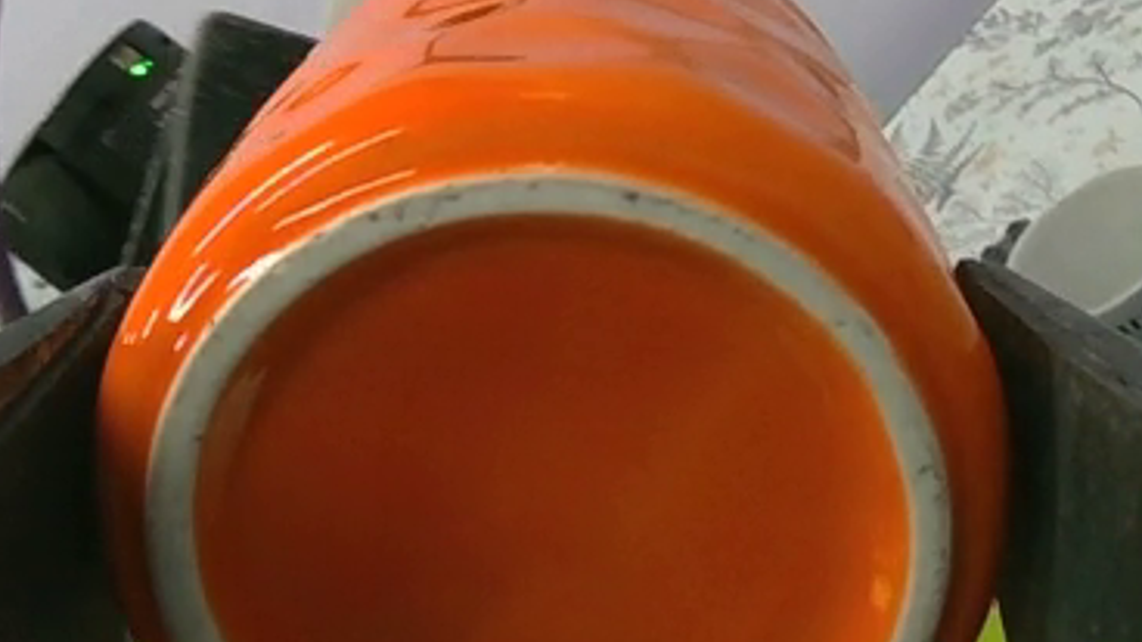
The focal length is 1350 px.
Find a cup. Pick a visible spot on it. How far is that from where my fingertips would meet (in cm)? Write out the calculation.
Where the fingertips would meet: at (555, 299), depth ~ 14.9 cm
Cup: at (553, 522), depth ~ 11.5 cm
Forward = object depth - fingertip depth = 11.5 - 14.9 = -3.4 cm
Right of the fingertips ~ 0.0 cm
Down from the fingertips ~ 1.5 cm
Straight-line distance = sqrt(forward**2 + right**2 + down**2) = sqrt((-3.4)**2 + 0.0**2 + 1.5**2) = 3.7 cm
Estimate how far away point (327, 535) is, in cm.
11.6
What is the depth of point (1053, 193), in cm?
62.7
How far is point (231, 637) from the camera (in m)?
0.118
